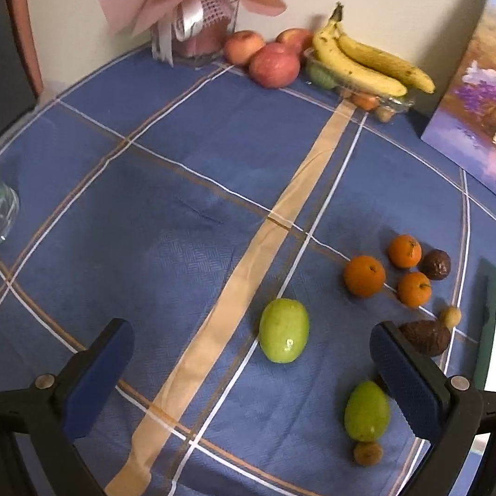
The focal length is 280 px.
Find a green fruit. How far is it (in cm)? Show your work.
Location: (284, 331)
Opposite edges: (258, 329), (309, 332)
Size in the image = sqrt((309 - 258)**2 + (332 - 329)**2) = 51 px
Real size ~ 3.9 cm
Depth = focal length * real size / size in the image = 280 * 3.9 / 51 = 21.4 cm
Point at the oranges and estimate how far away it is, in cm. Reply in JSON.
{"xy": [364, 276], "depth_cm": 23.7}
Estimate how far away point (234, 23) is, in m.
0.407
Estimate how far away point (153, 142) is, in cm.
31.8
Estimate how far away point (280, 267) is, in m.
0.259
